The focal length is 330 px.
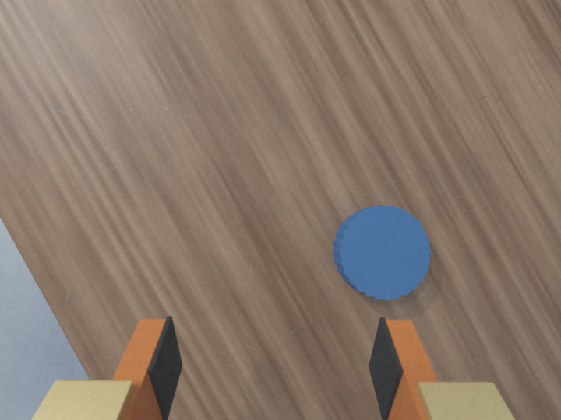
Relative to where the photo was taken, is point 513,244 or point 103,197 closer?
point 103,197

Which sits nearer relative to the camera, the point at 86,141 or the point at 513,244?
the point at 86,141

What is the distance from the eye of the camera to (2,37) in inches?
6.35

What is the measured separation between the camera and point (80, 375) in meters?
0.833

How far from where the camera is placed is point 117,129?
164 millimetres

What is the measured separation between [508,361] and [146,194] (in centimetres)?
21.1

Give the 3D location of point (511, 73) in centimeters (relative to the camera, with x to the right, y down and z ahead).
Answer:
(13.3, -7.9, 19.0)

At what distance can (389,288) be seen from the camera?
0.161 m

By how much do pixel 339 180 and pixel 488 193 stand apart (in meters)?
0.085

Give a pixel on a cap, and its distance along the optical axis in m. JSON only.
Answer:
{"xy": [382, 251], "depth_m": 0.162}

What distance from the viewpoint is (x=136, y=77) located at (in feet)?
0.548

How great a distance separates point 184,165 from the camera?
0.548 feet

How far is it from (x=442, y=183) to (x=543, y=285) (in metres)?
0.080

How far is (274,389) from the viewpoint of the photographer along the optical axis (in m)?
0.165

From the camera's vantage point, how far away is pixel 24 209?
0.517 feet

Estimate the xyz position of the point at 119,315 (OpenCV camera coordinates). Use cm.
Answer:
(-7.8, 5.1, 15.9)

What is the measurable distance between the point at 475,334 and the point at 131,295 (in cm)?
18.0
